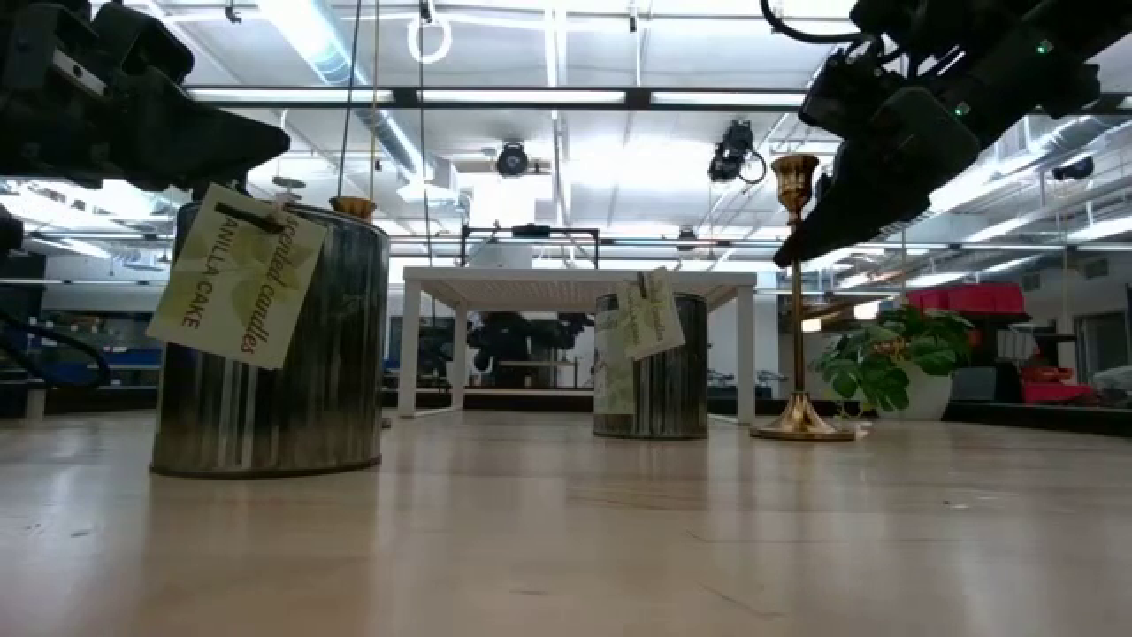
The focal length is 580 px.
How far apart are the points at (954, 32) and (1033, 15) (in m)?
0.064
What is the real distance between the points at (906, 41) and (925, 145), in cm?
13.6
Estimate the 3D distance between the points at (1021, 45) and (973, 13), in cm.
3.5
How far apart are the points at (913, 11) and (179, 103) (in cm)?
47.4
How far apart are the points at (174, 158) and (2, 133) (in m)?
0.106
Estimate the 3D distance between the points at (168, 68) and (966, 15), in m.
0.532
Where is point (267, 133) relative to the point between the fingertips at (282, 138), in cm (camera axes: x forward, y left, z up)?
-0.9, 0.5, 0.1
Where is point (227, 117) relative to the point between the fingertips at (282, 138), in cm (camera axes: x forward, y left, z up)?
-1.4, 2.8, 0.9
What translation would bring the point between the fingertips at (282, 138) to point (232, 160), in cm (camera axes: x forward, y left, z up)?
0.4, 3.5, -1.3
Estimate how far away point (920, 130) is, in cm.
30.6
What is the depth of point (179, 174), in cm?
39.4
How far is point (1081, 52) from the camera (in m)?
0.380
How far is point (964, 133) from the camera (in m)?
0.301
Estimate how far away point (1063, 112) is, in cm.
38.4
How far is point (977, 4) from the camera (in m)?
0.362
